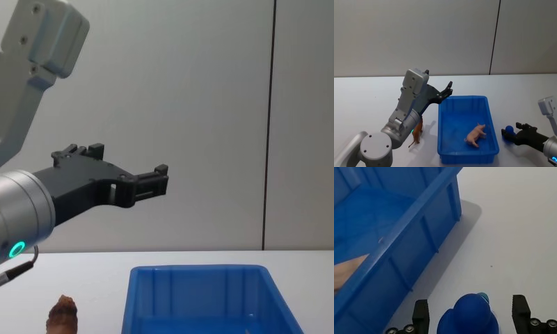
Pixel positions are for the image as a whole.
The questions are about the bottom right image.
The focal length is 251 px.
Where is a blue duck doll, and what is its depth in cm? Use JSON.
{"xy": [467, 326], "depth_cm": 16.3}
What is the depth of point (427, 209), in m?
0.210
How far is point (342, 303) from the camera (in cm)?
15.1
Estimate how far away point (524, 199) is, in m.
0.290
